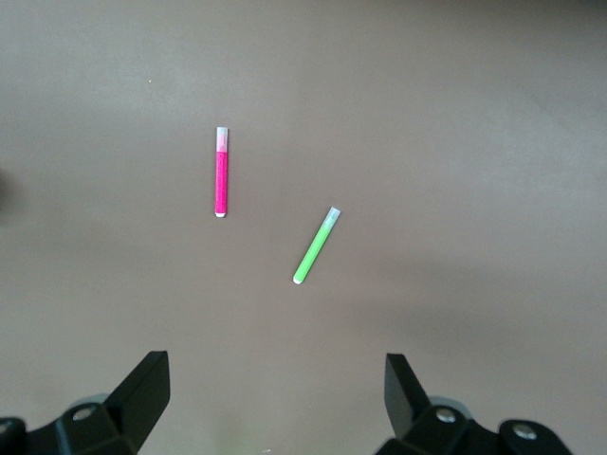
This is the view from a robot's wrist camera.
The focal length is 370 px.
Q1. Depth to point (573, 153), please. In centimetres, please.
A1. about 54.5 centimetres

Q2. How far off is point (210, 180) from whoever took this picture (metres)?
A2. about 0.560 metres

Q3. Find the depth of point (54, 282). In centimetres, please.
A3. about 59.6 centimetres

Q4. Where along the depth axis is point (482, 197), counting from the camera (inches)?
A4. about 22.0 inches

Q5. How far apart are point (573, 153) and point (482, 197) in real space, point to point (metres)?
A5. about 0.147 metres

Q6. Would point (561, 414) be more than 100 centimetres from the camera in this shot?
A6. no

